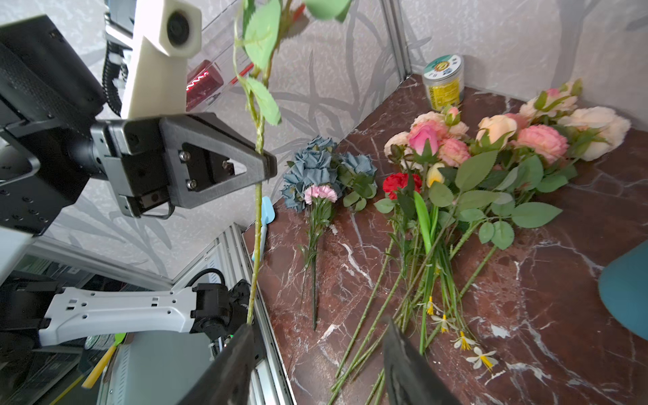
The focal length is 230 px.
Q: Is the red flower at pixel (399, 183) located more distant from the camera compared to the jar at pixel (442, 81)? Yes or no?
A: No.
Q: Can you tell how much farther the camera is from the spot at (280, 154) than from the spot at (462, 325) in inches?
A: 14.8
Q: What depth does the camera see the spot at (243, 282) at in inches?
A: 23.5
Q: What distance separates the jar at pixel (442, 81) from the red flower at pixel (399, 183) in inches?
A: 10.5
